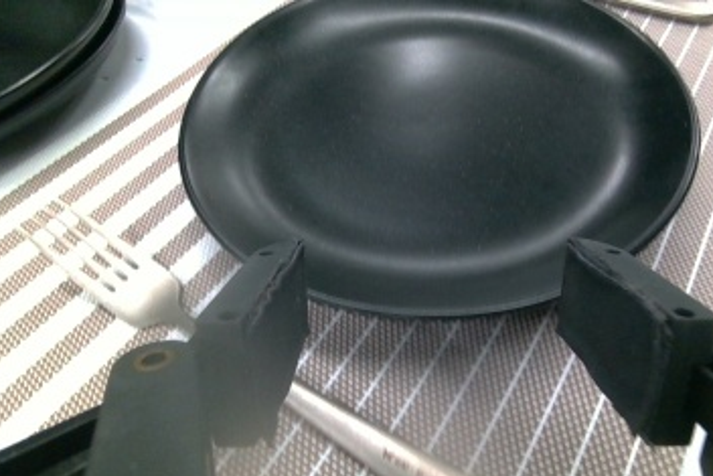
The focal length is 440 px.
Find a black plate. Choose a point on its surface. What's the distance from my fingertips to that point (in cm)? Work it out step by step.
Where the fingertips would meet: pixel (431, 267), depth ≈ 11.2 cm
Black plate: pixel (440, 134), depth ≈ 20.0 cm
Forward = object depth - fingertip depth = 20.0 - 11.2 = 8.8 cm
Right of the fingertips ≈ 1.1 cm
Down from the fingertips ≈ -5.5 cm
Total distance = √(forward² + right² + down²) = √(8.8² + 1.1² + (-5.5)²) = 10.4 cm
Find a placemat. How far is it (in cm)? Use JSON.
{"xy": [477, 385], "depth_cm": 14.2}
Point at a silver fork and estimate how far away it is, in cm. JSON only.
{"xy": [132, 288], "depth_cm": 17.2}
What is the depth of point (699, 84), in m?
0.219
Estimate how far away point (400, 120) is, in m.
0.207
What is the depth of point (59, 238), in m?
0.190
